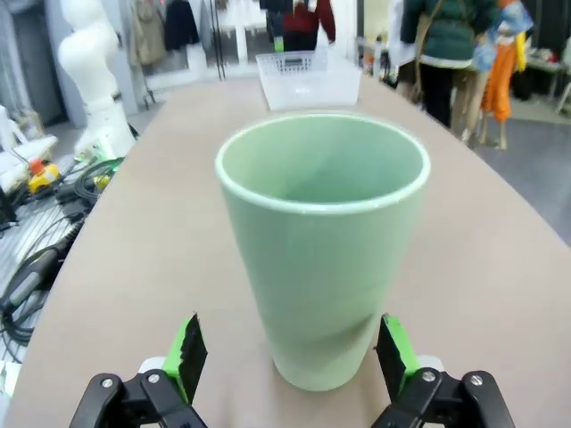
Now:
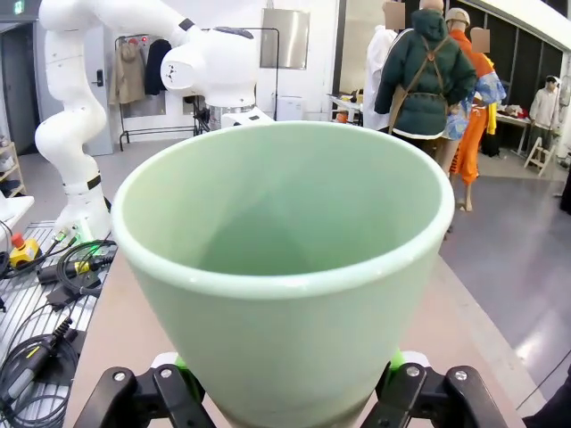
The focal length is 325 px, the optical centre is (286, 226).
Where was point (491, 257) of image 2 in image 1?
[527, 193]
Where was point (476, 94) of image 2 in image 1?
[502, 23]
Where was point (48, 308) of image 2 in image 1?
[65, 221]
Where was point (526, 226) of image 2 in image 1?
[561, 166]
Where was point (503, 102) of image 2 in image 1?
[532, 44]
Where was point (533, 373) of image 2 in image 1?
out of view
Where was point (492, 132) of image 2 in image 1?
[521, 69]
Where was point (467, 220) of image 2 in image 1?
[502, 158]
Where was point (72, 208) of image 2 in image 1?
[93, 127]
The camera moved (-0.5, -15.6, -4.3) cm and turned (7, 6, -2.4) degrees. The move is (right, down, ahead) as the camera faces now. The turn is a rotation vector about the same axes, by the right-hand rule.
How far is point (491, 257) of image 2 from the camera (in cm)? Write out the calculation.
Same point in image 1: (527, 193)
Lens distortion: too large to triangulate
Depth by eye ~ 202.2 cm
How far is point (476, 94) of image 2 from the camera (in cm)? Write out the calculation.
Same point in image 1: (502, 23)
Lens distortion: too large to triangulate
Depth by eye ~ 176.4 cm
